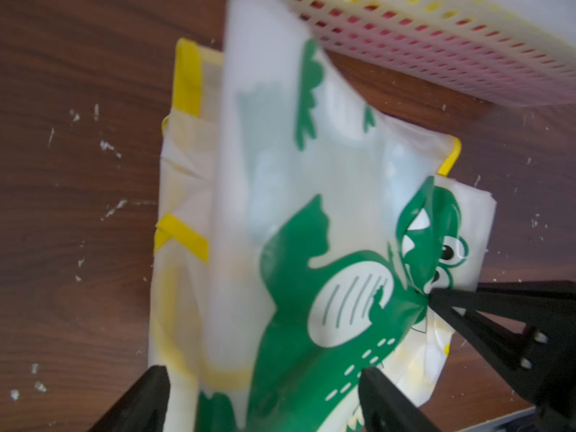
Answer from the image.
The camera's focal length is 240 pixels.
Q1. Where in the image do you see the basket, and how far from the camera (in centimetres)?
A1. 444,49, 17 cm

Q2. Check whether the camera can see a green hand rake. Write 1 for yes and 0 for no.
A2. 0

